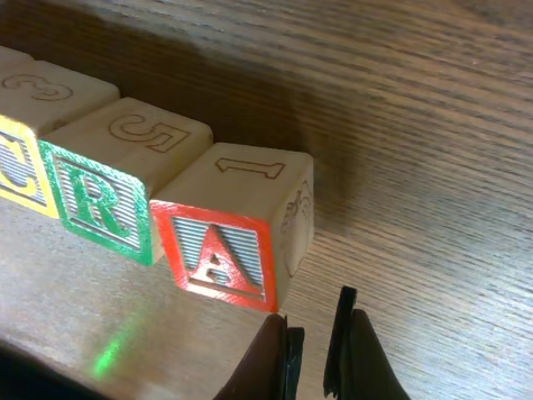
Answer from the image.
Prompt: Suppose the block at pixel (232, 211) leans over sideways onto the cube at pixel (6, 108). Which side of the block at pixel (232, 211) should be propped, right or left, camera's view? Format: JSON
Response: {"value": "left"}

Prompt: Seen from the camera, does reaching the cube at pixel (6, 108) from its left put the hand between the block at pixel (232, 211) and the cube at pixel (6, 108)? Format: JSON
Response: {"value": "no"}

